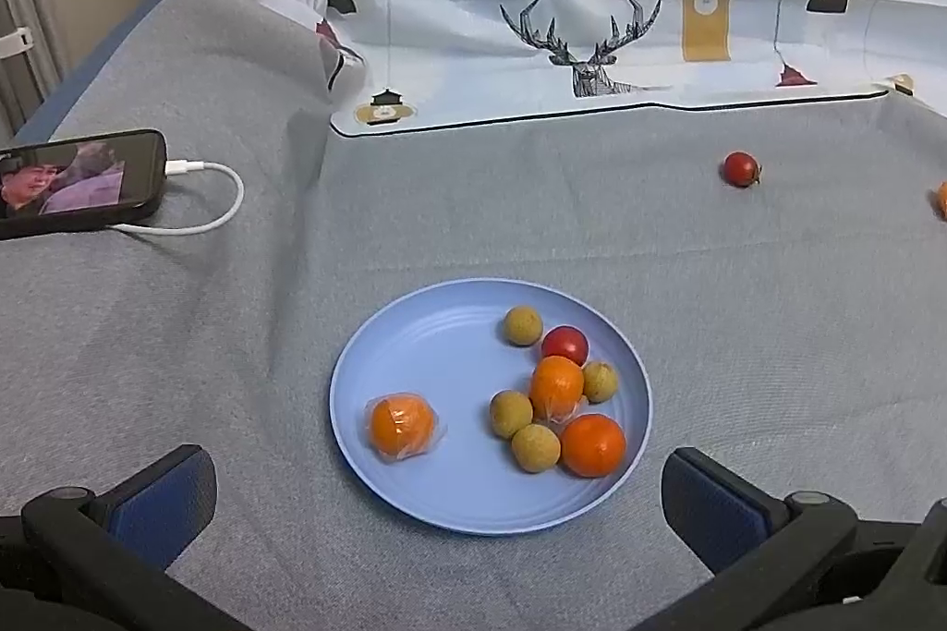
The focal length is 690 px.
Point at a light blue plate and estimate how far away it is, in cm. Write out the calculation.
Position in the image: (434, 342)
Endpoints: (330, 406), (651, 406)
Span in pixels = 651 − 330 = 321 px
Real span ≈ 19.4 cm
Depth = focal length × real span / span in pixels = 690 × 19.4 / 321 = 41.7 cm
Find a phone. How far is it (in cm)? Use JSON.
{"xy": [80, 184], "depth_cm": 33.5}
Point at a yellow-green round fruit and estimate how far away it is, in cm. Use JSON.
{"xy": [537, 446], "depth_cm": 38.0}
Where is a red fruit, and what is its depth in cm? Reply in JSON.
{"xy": [563, 342], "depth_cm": 43.4}
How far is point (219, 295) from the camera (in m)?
0.39
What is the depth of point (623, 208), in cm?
57.4
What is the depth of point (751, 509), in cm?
9.9
